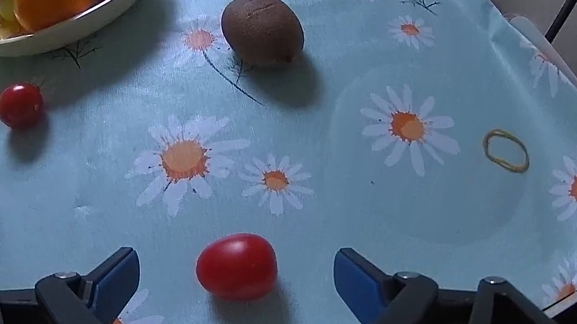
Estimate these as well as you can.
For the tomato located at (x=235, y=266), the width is 3 centimetres.
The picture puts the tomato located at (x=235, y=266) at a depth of 16 centimetres.
